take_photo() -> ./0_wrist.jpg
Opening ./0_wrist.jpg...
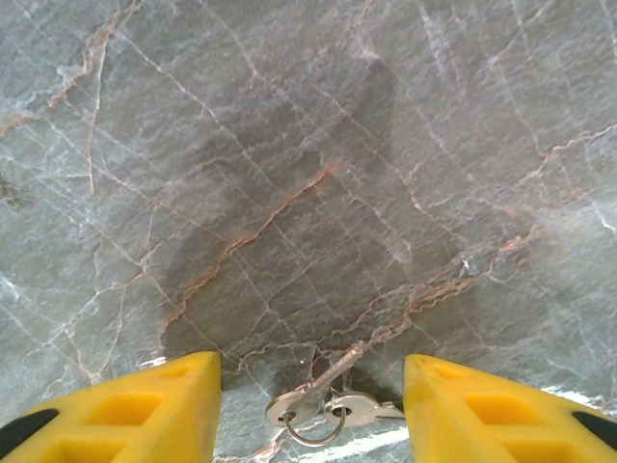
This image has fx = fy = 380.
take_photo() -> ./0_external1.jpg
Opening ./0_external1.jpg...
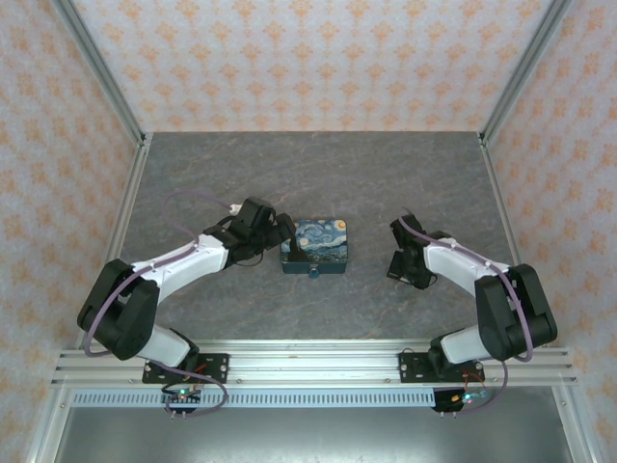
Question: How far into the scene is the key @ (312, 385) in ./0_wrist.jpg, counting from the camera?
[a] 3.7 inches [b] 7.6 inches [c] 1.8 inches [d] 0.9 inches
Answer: a

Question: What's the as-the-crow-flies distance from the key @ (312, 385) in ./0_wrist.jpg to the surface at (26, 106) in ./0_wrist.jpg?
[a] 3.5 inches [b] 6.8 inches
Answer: a

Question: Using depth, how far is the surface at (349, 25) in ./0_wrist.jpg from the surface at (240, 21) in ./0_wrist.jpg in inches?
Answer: 0.8 inches.

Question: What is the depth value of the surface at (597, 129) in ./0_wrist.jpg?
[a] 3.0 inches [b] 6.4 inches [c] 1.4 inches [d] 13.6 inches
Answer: a

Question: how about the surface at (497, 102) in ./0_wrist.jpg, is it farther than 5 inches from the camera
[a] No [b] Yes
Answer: a

